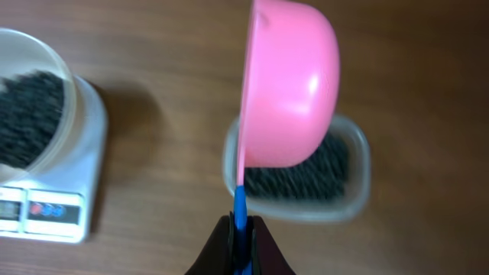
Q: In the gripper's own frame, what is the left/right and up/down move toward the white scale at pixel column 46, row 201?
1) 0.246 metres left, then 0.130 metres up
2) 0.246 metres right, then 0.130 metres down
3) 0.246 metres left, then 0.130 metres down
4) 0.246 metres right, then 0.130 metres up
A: 3
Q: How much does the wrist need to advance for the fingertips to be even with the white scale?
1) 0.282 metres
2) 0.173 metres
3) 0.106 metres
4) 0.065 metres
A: 2
